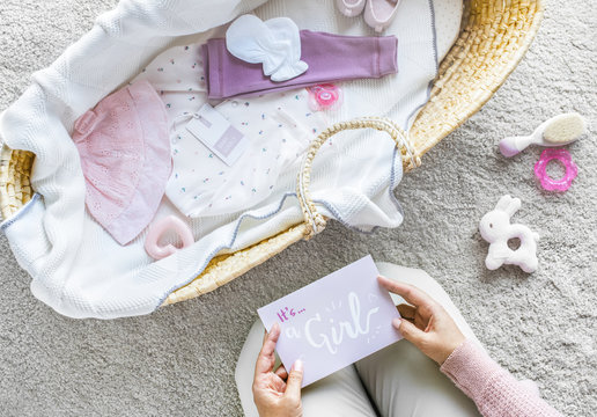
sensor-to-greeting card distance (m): 1.08
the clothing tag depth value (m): 1.20
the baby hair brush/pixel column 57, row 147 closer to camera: pixel column 57, row 147
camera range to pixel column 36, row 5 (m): 1.26
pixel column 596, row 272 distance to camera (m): 1.25
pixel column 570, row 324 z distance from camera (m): 1.25
